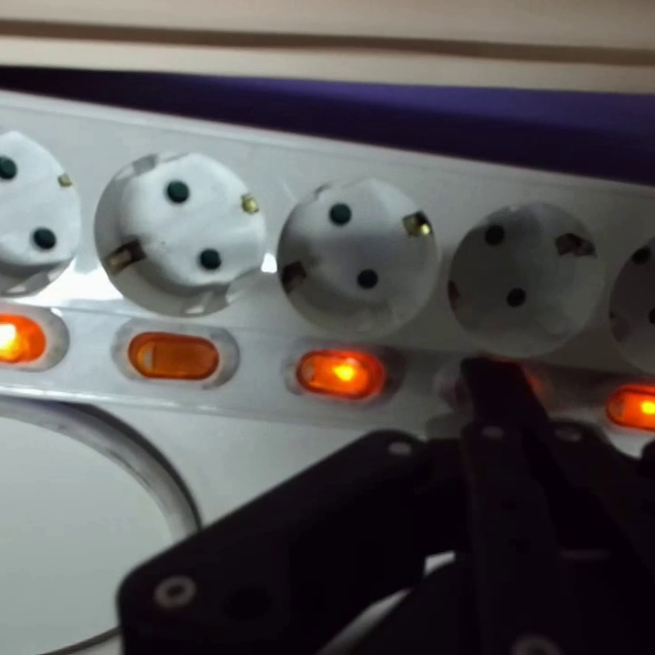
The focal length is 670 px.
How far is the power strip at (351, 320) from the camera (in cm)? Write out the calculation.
Real size ≈ 7.5 cm
Opposite edges: (336, 425), (376, 148)
Size in the image = √((376 − 336)² + (425 − 148)²) = 280 px
Distance = focal length × real size / size in the image = 670 × 7.5 / 280 = 17.9 cm
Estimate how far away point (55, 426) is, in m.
0.21
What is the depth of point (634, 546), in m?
0.09
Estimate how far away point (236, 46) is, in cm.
17.8
